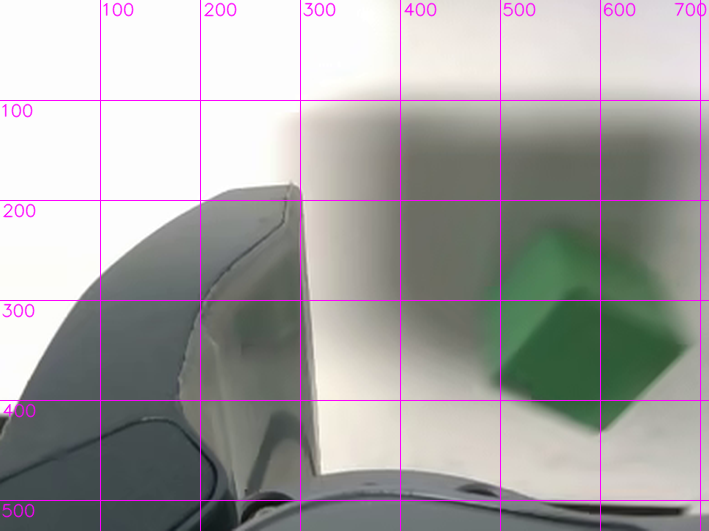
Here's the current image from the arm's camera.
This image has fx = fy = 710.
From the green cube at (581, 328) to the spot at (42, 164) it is 17.5 cm.
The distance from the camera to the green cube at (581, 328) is 19.9 cm.
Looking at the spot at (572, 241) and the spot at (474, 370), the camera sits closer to the spot at (572, 241).
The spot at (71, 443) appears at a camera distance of 7.3 cm.
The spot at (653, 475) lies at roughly 28.1 cm from the camera.
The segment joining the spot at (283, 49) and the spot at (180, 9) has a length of 3.1 cm.
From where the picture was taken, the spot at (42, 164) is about 22.6 cm away.
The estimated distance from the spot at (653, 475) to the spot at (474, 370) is 8.6 cm.
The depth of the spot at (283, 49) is 20.2 cm.
